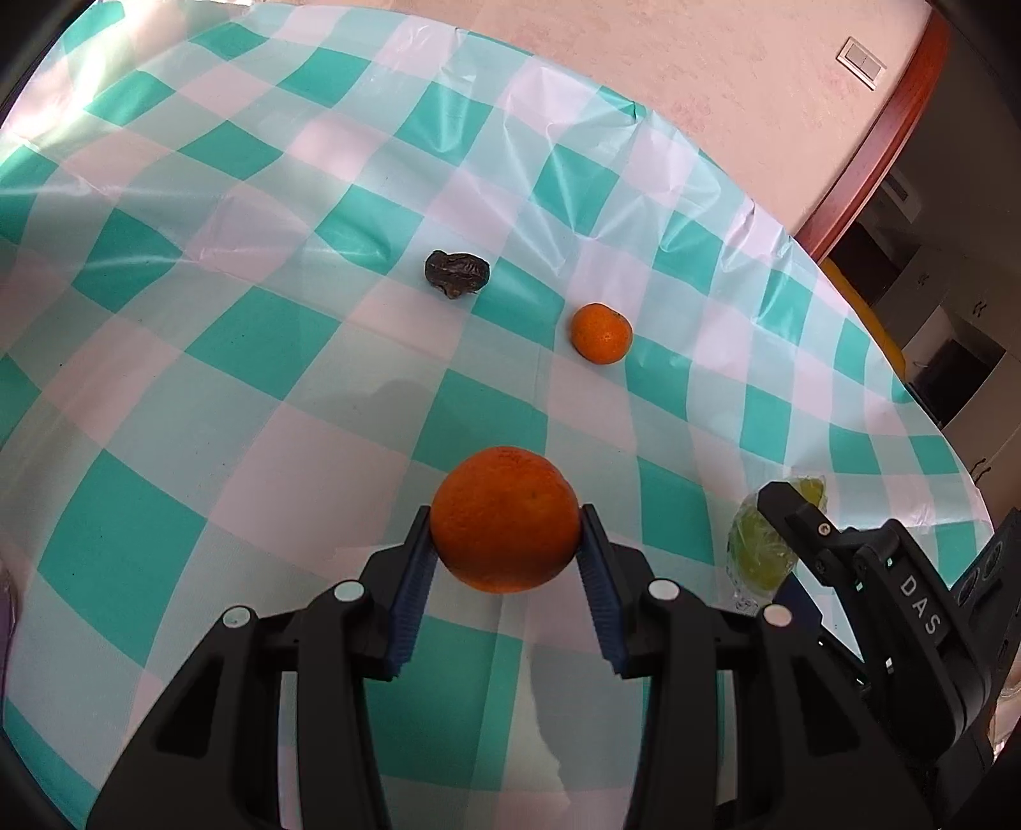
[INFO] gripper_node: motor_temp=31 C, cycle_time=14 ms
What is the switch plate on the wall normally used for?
Turning lights on and off
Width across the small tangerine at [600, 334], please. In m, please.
I'd put it at 0.04 m.
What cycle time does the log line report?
14 ms
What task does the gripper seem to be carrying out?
It seems to be picking up or holding a round orange fruit above a table.
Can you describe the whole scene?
A black two-fingered gripper holds a round orange fruit over a table covered with a shiny teal-and-white checked cloth. A smaller orange fruit and a dark, lumpy object lie farther back, and something green in clear wrap is at the right. Behind the table are a pale wall with a switch and a darker area with cabinets.
